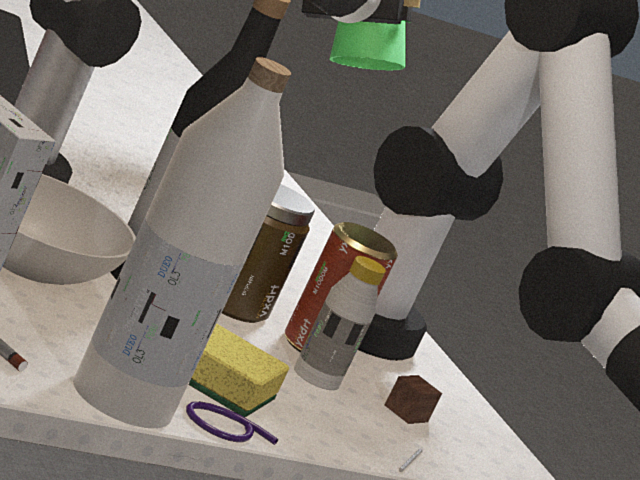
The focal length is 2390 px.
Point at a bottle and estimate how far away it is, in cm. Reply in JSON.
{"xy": [187, 255], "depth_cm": 188.7}
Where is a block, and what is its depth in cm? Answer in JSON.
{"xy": [413, 399], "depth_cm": 219.2}
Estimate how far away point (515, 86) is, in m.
2.221
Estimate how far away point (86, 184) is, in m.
2.411
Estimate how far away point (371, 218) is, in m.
4.450
